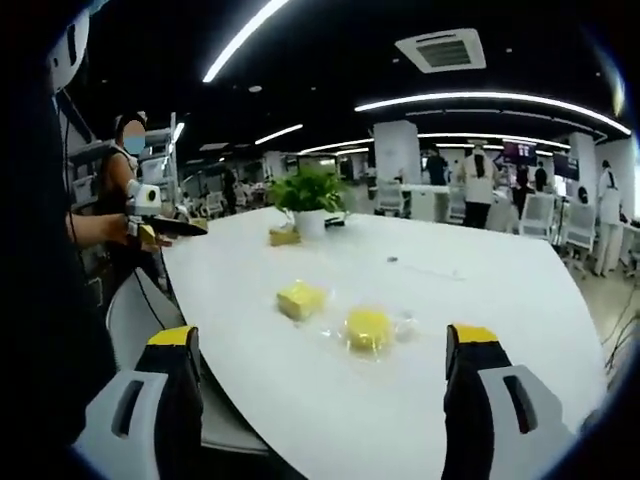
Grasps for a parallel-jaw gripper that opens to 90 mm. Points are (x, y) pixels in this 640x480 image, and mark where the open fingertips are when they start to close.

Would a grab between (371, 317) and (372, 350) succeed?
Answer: Yes

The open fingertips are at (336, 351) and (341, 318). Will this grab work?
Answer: No

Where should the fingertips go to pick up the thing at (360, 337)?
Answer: [[345, 326], [392, 330]]

